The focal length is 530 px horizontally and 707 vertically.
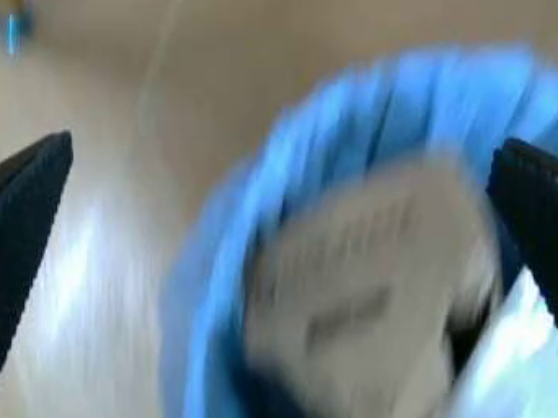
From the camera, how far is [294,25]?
0.488 m

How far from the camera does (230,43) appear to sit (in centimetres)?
47.3

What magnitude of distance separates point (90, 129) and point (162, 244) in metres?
0.096

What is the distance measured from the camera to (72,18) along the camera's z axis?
17.83 inches

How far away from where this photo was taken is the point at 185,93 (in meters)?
0.456

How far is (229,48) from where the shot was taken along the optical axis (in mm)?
472

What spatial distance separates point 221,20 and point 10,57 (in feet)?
0.609

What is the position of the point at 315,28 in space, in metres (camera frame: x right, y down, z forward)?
(0.034, -0.126, 0.491)

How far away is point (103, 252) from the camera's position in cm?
41.8

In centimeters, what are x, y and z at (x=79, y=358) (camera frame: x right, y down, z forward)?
(-15.1, 8.4, 40.1)

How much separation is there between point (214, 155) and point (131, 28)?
0.116 meters

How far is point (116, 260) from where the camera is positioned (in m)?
0.419

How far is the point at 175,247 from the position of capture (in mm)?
429

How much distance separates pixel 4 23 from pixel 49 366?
0.220 metres

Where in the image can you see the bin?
(438,291)
